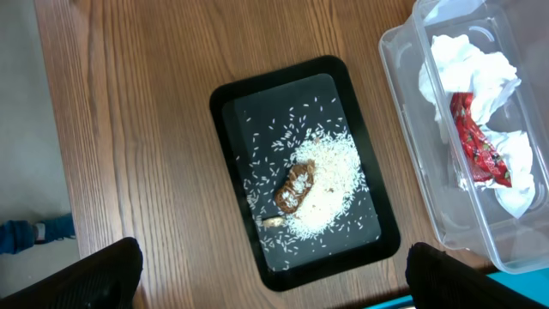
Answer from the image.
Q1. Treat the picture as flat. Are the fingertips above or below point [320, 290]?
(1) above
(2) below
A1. 1

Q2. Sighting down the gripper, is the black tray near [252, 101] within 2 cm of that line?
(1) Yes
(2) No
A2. 2

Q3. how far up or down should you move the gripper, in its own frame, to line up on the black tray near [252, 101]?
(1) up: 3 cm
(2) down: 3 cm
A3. 2

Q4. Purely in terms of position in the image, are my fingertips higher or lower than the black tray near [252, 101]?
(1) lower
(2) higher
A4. 1

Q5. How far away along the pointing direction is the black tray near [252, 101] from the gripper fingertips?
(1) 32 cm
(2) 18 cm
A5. 1

